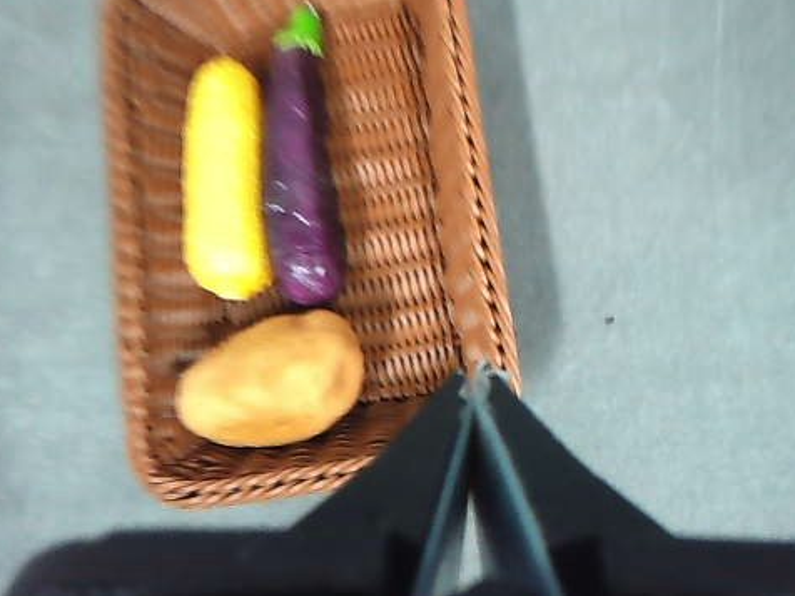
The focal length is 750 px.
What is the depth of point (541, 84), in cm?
42.5
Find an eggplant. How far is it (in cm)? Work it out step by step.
Location: (299, 179)
Edge pixels: (265, 167), (328, 160)
Size in the image = √((328 - 265)² + (167 - 160)²) = 63 px
Actual size ≈ 3.2 cm
Distance from the camera = focal length × actual size / size in the image = 750 × 3.2 / 63 = 38.1 cm
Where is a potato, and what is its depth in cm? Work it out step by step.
Location: (271, 379)
Edge pixels: (187, 428), (358, 343)
Size in the image = √((358 - 187)² + (428 - 343)²) = 191 px
Actual size ≈ 8.7 cm
Distance from the camera = focal length × actual size / size in the image = 750 × 8.7 / 191 = 34.2 cm
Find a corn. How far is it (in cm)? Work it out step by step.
Location: (222, 199)
Edge pixels: (216, 57), (228, 299)
Size in the image = √((228 - 216)² + (299 - 57)²) = 242 px
Actual size ≈ 13.2 cm
Distance from the camera = focal length × actual size / size in the image = 750 × 13.2 / 242 = 40.9 cm
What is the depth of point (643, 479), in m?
0.39
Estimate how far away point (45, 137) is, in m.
0.45
